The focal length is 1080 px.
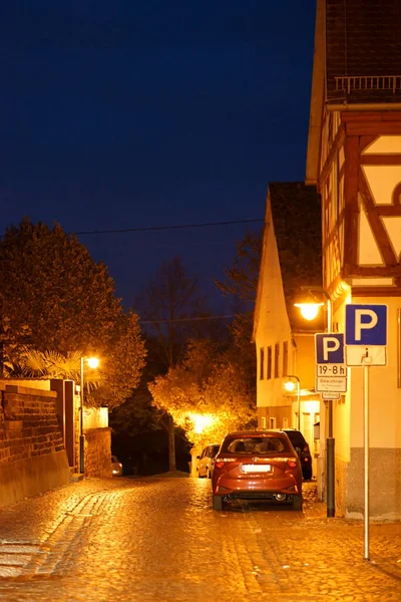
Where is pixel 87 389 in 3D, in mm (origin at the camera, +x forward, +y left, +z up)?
(49469, 5163, -4061)

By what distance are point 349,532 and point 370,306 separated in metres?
4.20

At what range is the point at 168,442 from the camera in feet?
243

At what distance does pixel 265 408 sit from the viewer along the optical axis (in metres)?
48.3

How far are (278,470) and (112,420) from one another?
56.5 meters

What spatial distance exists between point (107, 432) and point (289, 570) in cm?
3682

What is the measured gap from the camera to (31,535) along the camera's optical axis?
1520 cm

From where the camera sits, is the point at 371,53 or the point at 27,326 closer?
the point at 371,53

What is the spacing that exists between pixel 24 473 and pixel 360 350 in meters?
12.4

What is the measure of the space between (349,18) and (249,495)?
341 inches

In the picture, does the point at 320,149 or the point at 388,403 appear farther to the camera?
the point at 320,149

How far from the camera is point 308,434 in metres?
39.9

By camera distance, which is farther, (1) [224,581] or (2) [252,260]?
(2) [252,260]

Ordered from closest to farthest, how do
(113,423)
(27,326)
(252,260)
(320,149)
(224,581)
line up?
(224,581) < (320,149) < (27,326) < (252,260) < (113,423)

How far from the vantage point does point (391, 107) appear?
56.9 feet

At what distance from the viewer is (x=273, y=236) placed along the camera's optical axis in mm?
45562

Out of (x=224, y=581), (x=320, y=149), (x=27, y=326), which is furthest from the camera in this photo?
(x=27, y=326)

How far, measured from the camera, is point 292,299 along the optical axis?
41.6m

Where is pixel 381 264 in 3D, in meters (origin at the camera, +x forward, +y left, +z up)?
(17.41, -2.91, 0.59)

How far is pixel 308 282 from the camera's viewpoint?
138 feet

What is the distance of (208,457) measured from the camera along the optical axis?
38.1 m

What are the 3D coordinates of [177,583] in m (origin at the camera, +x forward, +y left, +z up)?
(11.09, 0.23, -2.90)

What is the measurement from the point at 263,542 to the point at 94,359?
2641cm
